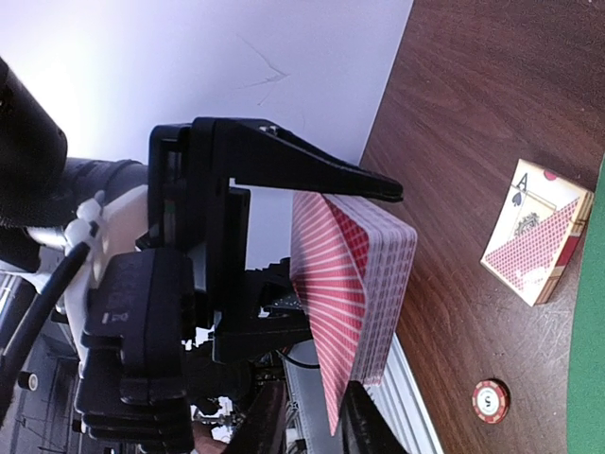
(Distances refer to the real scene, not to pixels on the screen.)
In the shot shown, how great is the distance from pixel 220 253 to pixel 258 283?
0.048m

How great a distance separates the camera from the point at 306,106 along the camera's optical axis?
50.2cm

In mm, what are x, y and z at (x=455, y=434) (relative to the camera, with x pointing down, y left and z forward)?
(214, -151, 255)

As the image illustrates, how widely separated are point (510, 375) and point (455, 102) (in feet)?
0.889

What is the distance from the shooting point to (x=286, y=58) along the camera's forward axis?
444 millimetres

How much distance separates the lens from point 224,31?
0.403 metres

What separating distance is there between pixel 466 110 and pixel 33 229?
14.46 inches

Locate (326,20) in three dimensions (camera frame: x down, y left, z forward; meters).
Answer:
(-0.302, -0.029, 0.408)

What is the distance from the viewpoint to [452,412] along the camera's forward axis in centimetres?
26.7

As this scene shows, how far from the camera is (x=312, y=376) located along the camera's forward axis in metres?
0.665

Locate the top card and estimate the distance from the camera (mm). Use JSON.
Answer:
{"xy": [325, 312], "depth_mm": 122}

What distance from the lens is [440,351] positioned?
11.89 inches

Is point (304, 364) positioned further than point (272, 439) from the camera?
Yes

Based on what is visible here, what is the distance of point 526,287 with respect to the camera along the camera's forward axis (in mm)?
194

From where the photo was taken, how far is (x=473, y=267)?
273mm

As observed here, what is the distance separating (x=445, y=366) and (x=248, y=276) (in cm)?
23.9

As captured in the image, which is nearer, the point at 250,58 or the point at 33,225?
the point at 33,225

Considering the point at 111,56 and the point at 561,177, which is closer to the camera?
the point at 561,177

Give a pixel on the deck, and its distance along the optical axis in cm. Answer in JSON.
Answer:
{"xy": [388, 283], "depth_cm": 9.1}
